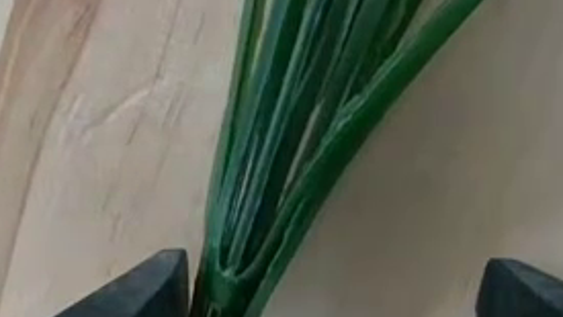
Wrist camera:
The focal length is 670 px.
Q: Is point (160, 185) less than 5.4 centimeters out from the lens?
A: Nope.
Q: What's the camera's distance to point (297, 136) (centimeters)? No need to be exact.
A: Approx. 9 centimeters.
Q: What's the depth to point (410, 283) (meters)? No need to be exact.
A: Approx. 0.10 meters.
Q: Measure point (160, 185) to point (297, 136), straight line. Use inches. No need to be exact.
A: Approx. 1 inch.
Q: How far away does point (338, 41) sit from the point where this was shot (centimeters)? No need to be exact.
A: Approx. 9 centimeters.
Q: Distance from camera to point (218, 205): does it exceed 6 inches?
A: Nope.
